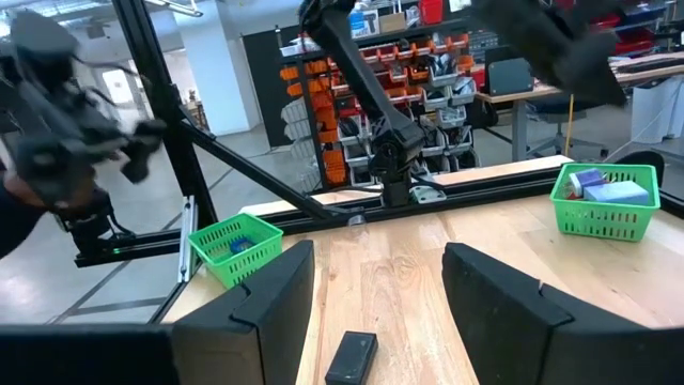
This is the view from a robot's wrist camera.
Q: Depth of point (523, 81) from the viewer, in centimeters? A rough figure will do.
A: Roughly 197 cm
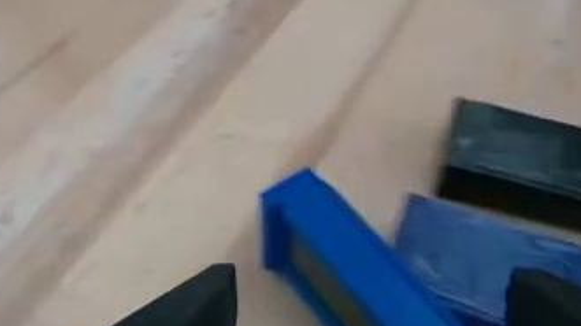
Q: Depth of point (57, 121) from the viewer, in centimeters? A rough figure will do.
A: Roughly 20 cm
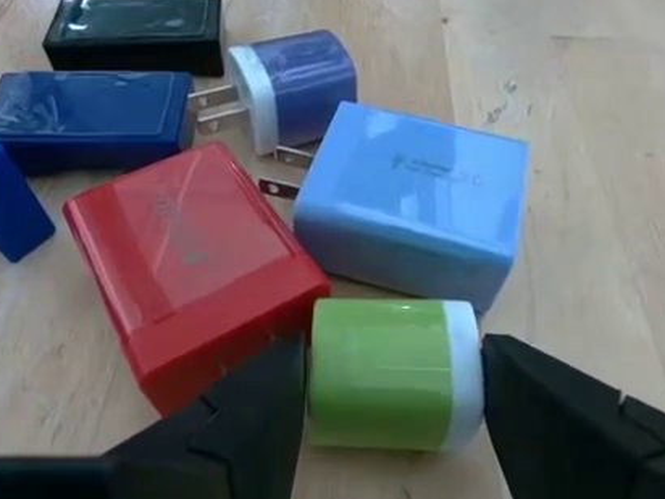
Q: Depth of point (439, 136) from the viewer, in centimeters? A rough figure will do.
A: Roughly 14 cm
